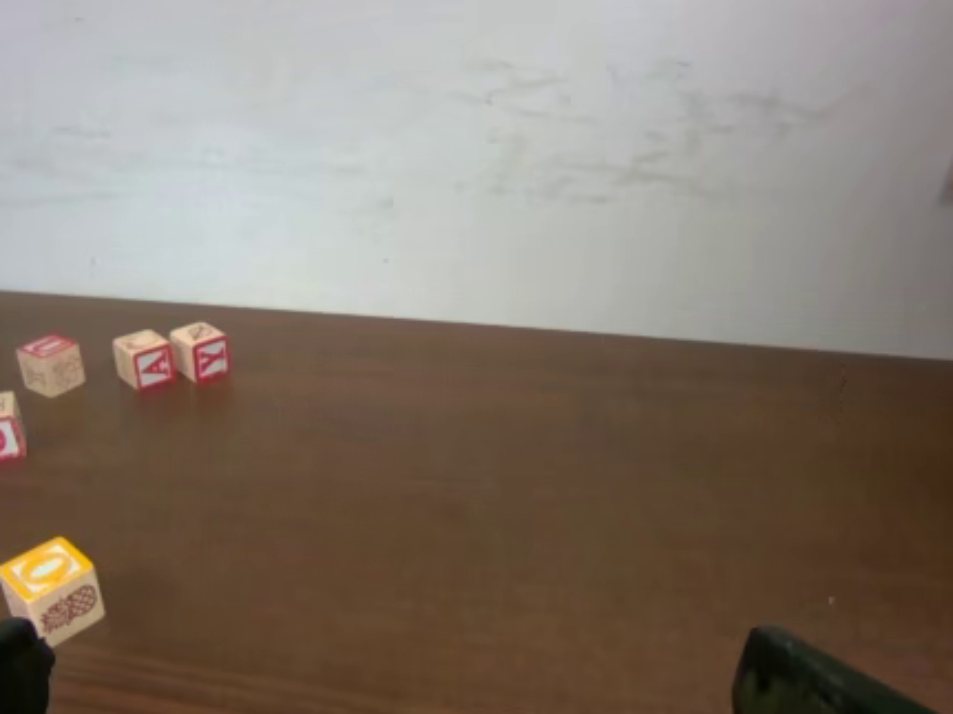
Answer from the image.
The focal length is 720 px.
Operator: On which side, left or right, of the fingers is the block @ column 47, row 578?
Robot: For alignment with the block @ column 47, row 578, the direction of travel is left.
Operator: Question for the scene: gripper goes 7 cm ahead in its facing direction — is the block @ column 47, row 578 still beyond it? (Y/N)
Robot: Y
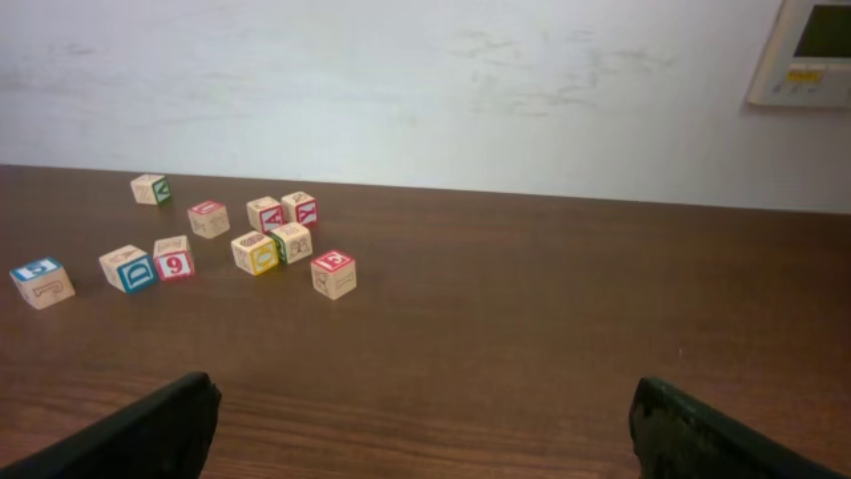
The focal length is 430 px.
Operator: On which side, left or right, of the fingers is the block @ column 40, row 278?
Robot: For alignment with the block @ column 40, row 278, the direction of travel is left.
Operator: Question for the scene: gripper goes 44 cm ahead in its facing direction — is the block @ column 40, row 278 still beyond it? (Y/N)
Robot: N
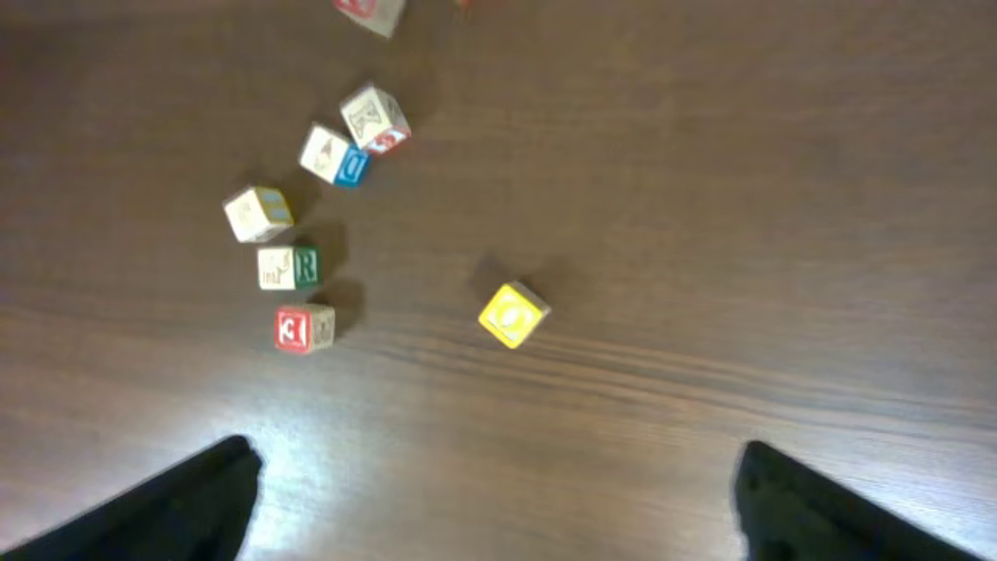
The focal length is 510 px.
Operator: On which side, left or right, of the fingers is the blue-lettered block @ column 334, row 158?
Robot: For alignment with the blue-lettered block @ column 334, row 158, the direction of travel is left.
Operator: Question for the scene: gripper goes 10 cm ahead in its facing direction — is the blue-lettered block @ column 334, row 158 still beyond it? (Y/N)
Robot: Y
